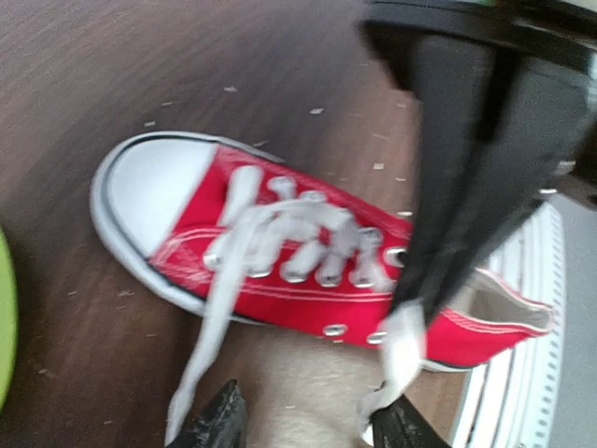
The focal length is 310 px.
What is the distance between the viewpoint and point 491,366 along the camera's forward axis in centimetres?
19.6

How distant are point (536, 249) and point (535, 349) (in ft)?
0.345

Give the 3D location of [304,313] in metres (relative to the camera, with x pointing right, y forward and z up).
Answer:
(-0.001, 0.127, -0.033)

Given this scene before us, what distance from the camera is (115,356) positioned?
0.129 m

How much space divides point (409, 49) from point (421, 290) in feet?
0.228

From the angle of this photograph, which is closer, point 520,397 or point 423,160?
point 423,160

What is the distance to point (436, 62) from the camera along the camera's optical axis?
0.215ft

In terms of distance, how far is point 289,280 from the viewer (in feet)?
0.415

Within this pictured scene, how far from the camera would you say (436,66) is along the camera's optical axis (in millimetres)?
66

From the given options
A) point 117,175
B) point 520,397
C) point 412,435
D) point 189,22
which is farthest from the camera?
point 189,22

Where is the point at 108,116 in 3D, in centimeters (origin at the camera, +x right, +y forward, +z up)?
(-13.5, 17.5, 8.0)

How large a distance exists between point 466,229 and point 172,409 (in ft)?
0.490

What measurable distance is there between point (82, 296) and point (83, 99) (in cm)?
14.2

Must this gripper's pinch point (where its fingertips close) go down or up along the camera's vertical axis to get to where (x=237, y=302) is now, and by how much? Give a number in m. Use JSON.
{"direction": "up", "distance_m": 0.024}

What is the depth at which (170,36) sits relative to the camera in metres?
0.219

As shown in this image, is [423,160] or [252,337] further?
[252,337]

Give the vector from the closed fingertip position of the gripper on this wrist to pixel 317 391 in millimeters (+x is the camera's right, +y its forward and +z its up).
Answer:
(5, 62, -32)

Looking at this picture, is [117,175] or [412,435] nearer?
[412,435]

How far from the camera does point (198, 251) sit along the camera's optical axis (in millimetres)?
121

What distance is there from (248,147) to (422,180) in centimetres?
15.0

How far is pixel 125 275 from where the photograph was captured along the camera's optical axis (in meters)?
0.146

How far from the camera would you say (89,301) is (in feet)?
0.439

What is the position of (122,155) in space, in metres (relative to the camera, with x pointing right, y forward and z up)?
(-0.083, 0.122, 0.035)

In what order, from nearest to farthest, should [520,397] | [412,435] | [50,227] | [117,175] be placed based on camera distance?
[412,435] → [117,175] → [50,227] → [520,397]

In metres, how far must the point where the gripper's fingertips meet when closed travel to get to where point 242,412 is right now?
0.024

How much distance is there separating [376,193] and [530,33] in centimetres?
16.8

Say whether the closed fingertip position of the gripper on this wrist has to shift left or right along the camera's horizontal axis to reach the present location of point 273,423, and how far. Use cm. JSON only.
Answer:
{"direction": "left", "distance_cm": 1.8}
